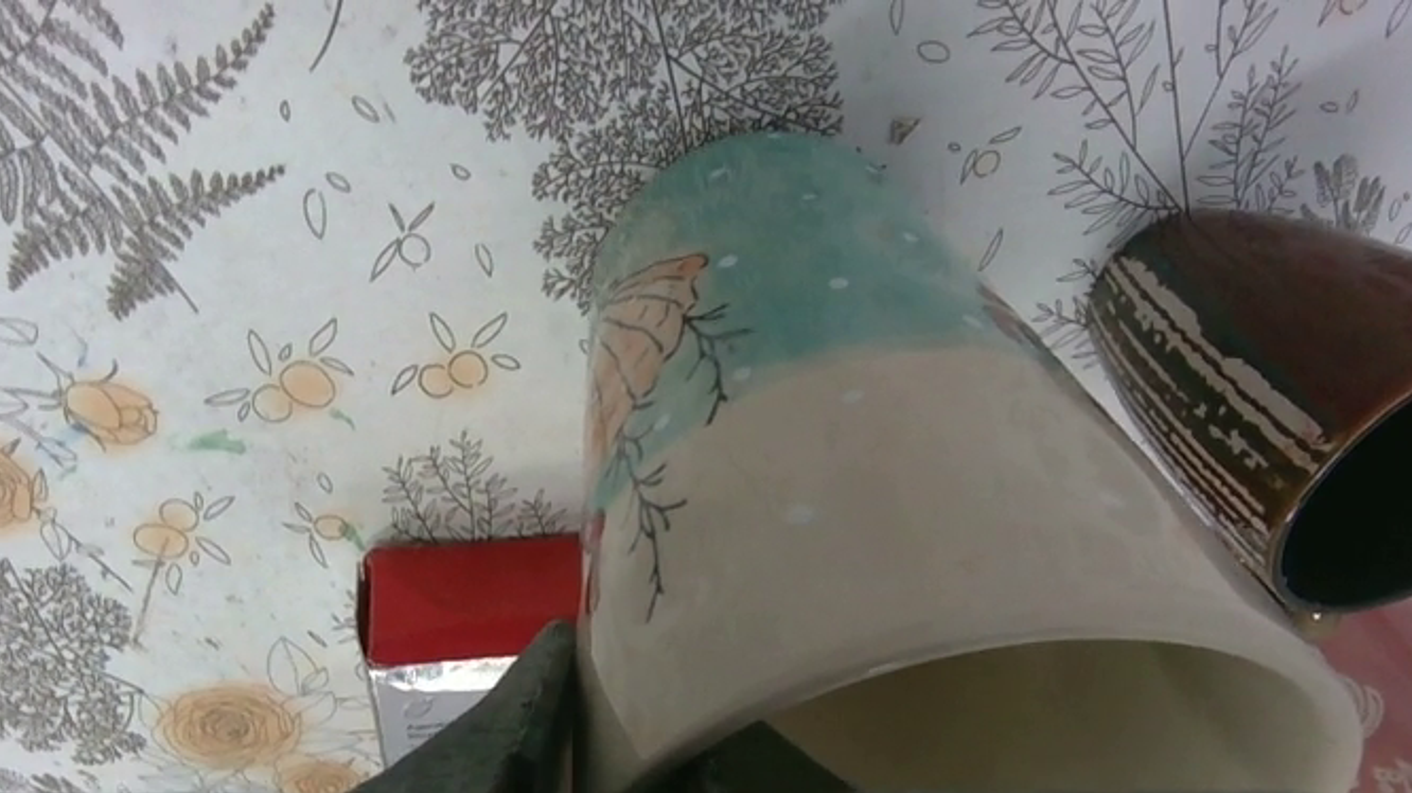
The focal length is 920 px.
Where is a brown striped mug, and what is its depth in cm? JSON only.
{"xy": [1298, 382], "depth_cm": 16.8}
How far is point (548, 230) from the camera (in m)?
0.197
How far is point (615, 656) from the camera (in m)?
0.111
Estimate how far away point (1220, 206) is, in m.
0.224
